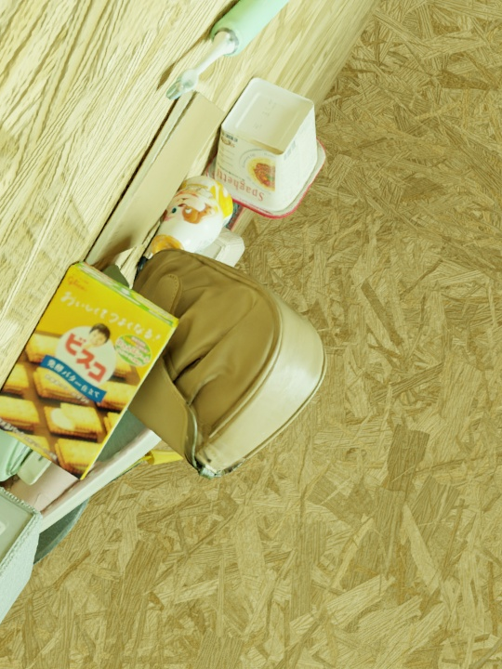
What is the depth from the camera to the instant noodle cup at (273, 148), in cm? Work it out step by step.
Opposite edges: (299, 94), (243, 206)
True span across the line of sight ≈ 14.0 cm
Apparent span = √((299 - 243)² + (206 - 94)²) = 125 px
Focal length ≈ 850 px
Distance = focal length × true span / apparent span = 850 × 14.0 / 125 = 95.2 cm
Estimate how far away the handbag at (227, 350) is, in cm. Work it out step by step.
Opposite edges: (136, 277), (295, 416)
True span across the line of sight ≈ 16.8 cm
Apparent span = √((295 - 136)² + (416 - 277)²) = 211 px
Distance = focal length × true span / apparent span = 850 × 16.8 / 211 = 67.7 cm
